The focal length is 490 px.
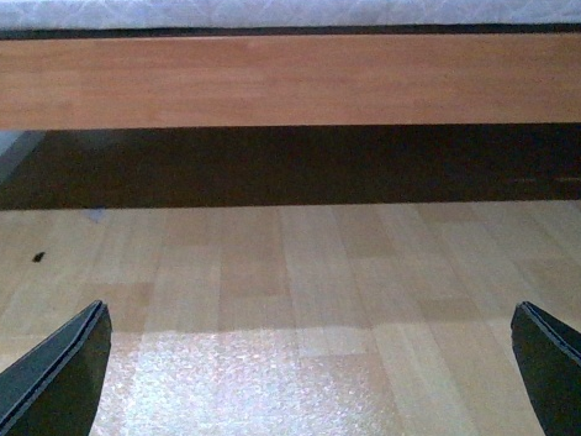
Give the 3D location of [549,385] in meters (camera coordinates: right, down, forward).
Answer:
(0.048, 0.031, 0.092)

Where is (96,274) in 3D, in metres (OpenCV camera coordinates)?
(-0.392, 0.115, 0.977)

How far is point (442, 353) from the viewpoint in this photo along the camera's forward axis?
833 mm

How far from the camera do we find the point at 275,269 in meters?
1.007

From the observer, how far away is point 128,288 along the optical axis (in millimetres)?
948

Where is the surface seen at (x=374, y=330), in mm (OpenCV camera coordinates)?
(148, 199, 880)

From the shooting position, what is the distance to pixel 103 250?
1.039 m

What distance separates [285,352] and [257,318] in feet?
0.312

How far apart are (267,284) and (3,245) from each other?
1.935 ft

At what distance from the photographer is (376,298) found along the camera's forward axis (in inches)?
37.30

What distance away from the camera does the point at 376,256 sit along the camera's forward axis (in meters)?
1.052

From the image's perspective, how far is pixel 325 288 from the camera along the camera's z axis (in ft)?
3.172

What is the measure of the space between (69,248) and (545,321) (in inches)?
42.60

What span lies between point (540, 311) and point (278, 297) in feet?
2.821

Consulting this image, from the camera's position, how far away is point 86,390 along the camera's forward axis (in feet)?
0.292

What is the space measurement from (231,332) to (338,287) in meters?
0.234

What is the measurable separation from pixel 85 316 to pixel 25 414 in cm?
2.3

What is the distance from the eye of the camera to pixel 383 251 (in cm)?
106.4
